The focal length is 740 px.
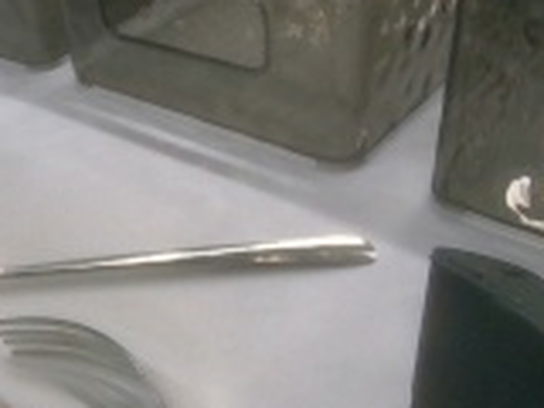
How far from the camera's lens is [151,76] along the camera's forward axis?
312 millimetres

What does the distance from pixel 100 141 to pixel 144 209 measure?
0.05m

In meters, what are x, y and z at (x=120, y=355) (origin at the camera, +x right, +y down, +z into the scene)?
(-0.044, 0.044, 0.210)

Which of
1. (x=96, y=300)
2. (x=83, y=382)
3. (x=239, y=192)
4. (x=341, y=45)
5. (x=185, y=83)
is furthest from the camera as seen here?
(x=185, y=83)

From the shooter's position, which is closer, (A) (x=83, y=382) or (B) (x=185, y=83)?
(A) (x=83, y=382)

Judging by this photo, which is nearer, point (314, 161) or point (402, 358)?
point (402, 358)

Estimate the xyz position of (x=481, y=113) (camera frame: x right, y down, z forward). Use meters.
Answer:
(0.059, -0.026, 0.236)

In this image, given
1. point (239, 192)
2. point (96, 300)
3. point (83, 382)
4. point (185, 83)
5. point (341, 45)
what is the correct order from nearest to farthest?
1. point (83, 382)
2. point (96, 300)
3. point (341, 45)
4. point (239, 192)
5. point (185, 83)

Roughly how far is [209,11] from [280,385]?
14.2 cm

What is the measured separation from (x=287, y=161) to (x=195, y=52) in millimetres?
55

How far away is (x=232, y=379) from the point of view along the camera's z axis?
20.4 cm

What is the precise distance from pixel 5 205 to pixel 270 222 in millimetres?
100

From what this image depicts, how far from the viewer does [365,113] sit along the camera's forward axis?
0.897 ft

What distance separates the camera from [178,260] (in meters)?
0.24

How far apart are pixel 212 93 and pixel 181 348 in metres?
0.12

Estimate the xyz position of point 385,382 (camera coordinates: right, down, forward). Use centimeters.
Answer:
(2.9, 4.8, 20.5)

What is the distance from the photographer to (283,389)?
0.662 ft

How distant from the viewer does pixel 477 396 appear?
0.309 feet

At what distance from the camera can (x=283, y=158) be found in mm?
292

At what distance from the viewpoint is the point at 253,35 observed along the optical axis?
0.27 metres

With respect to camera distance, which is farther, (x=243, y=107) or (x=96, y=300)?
(x=243, y=107)

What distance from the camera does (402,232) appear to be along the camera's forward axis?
0.837ft

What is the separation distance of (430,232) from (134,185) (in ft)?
0.35
